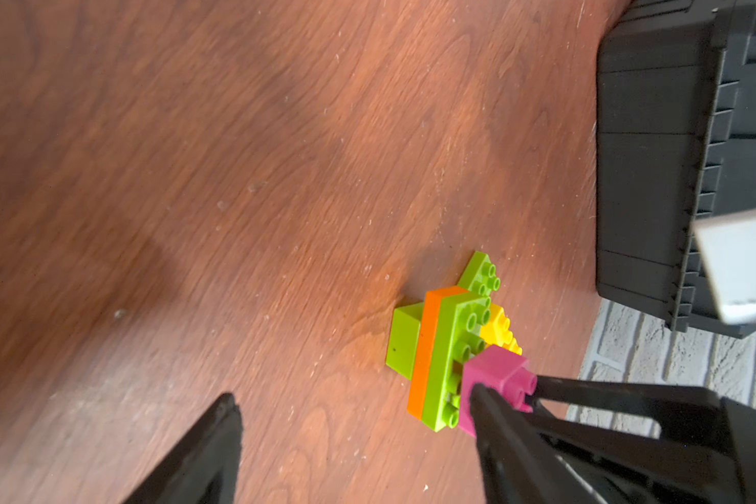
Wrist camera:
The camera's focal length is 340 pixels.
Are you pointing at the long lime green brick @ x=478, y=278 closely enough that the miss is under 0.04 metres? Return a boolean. False
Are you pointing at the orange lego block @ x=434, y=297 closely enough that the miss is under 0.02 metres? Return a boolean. False
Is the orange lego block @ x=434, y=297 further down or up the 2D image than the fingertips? Up
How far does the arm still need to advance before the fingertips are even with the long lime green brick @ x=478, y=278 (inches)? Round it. 5 inches
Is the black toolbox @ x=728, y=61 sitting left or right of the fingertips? Right
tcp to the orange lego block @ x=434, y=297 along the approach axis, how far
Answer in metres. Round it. 0.08 metres
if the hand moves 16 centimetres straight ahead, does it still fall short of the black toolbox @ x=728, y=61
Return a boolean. True
